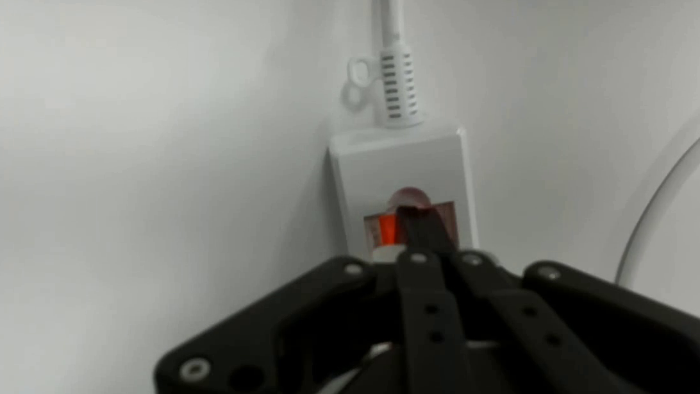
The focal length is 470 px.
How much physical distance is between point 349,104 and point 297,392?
0.427 ft

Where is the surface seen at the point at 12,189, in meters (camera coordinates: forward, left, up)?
(0.207, 0.152, 0.003)

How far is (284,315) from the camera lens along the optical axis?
0.331ft

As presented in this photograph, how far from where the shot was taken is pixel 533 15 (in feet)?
0.643

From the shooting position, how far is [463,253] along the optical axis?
0.432 feet

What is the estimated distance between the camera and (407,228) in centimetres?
15.2

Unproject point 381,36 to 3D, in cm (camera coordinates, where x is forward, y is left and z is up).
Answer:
(19.6, -1.3, 6.7)

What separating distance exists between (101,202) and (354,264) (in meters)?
0.146

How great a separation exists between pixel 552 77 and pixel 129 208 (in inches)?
7.71

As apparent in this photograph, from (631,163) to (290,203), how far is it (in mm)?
154

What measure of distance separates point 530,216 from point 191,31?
0.560 ft

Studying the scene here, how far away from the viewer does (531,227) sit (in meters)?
0.223

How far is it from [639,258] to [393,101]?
14.4 cm

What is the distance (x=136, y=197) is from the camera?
8.30 inches

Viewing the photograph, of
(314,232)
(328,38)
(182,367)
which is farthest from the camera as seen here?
(314,232)

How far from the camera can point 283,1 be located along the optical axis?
19.1cm

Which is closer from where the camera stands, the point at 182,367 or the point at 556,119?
the point at 182,367

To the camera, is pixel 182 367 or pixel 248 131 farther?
pixel 248 131

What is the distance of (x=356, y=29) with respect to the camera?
19.5 centimetres

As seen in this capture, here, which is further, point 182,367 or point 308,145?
point 308,145

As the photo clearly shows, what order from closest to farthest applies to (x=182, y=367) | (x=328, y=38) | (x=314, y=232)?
(x=182, y=367) < (x=328, y=38) < (x=314, y=232)

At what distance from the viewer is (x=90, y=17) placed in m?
0.189

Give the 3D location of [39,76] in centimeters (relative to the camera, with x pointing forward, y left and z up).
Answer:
(19.4, 13.2, 5.1)
